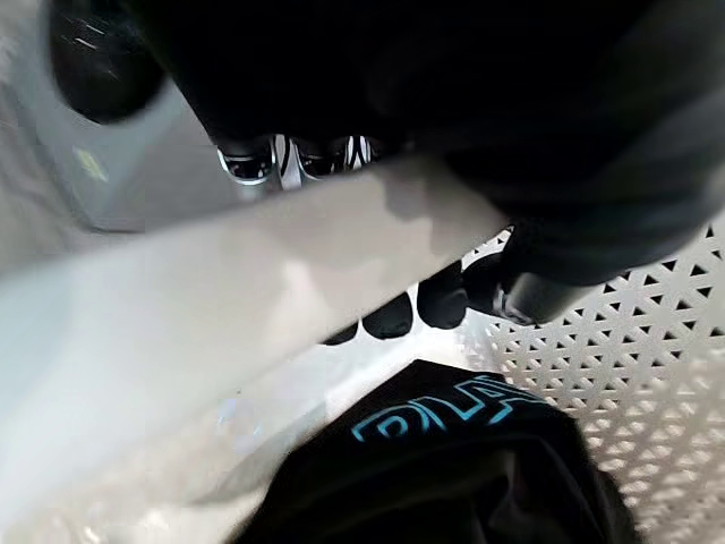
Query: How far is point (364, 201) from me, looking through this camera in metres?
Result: 0.074
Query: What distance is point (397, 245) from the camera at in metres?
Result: 0.076
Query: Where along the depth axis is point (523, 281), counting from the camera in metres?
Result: 0.094
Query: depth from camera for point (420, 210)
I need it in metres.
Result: 0.078
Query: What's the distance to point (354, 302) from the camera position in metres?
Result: 0.073
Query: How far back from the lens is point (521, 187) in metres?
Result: 0.070
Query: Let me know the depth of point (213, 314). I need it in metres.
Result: 0.060
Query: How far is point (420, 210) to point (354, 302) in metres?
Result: 0.025
